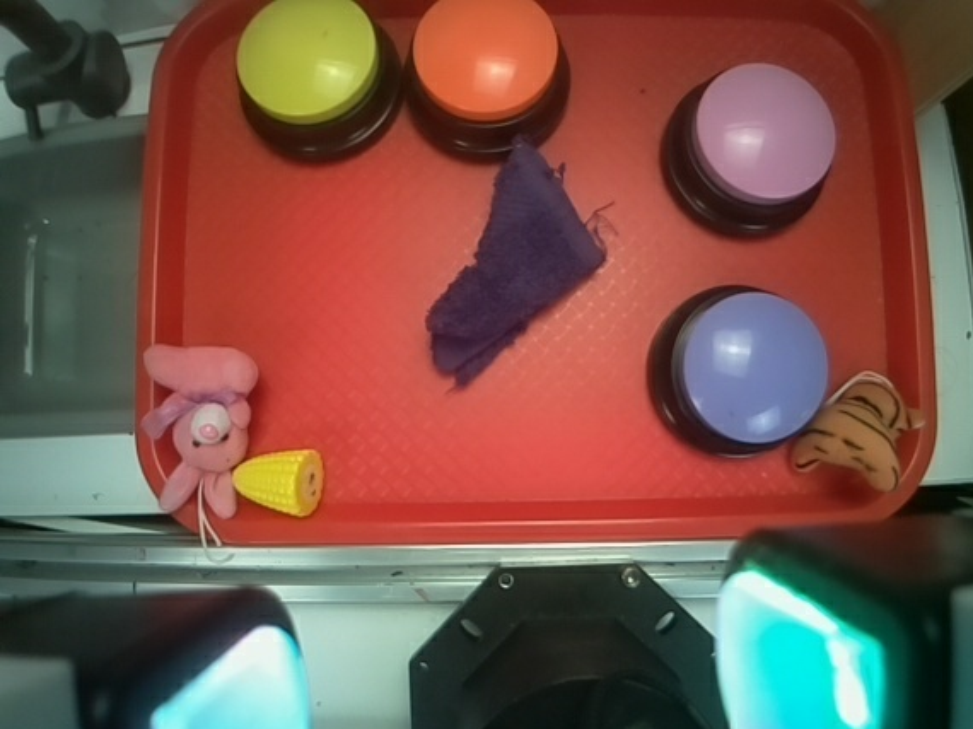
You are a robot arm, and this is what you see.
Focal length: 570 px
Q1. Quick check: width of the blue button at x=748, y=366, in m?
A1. 0.076 meters

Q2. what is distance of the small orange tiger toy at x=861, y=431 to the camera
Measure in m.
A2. 0.266 meters

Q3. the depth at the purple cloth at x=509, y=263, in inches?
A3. 11.1 inches

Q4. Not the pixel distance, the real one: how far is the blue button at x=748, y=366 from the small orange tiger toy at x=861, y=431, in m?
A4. 0.067 meters

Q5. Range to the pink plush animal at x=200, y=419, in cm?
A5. 26.6 centimeters

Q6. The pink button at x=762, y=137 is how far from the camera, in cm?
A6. 26.2 centimeters

